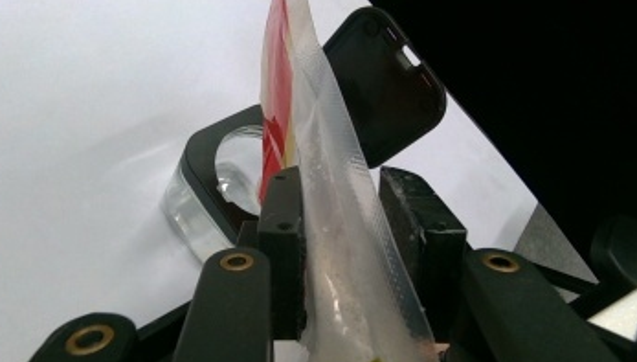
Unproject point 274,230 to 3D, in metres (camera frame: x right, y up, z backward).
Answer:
(-0.009, -0.010, -0.081)

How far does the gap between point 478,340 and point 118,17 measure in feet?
1.104

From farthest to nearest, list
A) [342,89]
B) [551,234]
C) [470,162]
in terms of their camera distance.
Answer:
[551,234]
[470,162]
[342,89]

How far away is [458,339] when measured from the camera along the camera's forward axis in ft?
0.259

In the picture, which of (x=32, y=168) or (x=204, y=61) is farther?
(x=204, y=61)

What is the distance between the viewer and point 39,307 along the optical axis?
0.699ft

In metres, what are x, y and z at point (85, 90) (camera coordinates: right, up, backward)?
(-0.163, 0.063, -0.272)

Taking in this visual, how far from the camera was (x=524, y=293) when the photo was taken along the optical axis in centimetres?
6.8

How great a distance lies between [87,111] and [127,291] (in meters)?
0.127

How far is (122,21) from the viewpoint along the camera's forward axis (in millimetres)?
306

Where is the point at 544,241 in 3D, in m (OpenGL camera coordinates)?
(0.765, -0.206, -1.369)

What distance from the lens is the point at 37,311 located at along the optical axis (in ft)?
0.695

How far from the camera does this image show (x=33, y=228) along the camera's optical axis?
22.6cm

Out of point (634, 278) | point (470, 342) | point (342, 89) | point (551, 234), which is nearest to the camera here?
point (470, 342)

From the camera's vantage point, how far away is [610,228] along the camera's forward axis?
37.1cm

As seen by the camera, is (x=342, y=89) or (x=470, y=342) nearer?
(x=470, y=342)

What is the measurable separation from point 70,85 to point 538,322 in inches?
12.00

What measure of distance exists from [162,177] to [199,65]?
106 mm

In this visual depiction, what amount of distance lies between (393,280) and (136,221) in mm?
222

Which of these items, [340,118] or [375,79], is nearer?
[340,118]

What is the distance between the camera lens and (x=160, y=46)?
0.315 meters

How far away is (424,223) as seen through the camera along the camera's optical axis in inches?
3.30

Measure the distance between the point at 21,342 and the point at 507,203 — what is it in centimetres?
44.9
